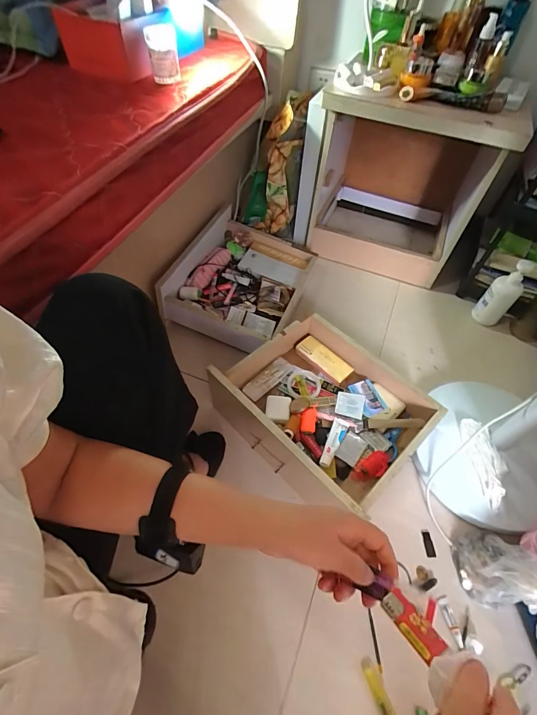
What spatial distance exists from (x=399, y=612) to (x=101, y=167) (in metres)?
0.644

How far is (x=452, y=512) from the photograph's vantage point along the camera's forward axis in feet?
2.269

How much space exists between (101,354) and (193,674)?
527 mm

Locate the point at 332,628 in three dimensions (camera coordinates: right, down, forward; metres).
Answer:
(0.109, 0.460, 0.594)

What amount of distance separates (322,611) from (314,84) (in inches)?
56.19

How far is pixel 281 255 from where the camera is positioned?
3.507 ft

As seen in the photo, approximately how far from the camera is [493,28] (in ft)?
2.600

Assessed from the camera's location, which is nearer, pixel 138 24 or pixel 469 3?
pixel 138 24

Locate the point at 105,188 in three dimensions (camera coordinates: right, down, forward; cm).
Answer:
(-26.0, -27.0, 55.8)

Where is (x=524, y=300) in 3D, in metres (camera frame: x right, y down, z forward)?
(0.709, -0.157, 0.967)

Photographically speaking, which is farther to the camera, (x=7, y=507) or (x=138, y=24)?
(x=138, y=24)

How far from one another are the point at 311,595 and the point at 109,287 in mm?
604

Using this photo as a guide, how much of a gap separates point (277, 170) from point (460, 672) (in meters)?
1.054

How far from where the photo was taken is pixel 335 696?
1.788 ft

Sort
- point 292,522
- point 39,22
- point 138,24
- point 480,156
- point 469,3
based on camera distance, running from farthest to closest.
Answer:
point 480,156, point 469,3, point 39,22, point 138,24, point 292,522

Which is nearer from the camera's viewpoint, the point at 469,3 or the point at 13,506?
the point at 13,506

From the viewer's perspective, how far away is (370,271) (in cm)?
112.9

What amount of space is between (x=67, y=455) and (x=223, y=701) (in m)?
0.487

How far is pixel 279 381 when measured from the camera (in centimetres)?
81.3

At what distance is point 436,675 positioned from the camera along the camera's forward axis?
8.94 inches

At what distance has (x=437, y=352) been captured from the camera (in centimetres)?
97.3

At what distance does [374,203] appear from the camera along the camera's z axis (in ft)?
4.141

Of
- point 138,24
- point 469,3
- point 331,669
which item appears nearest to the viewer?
point 331,669
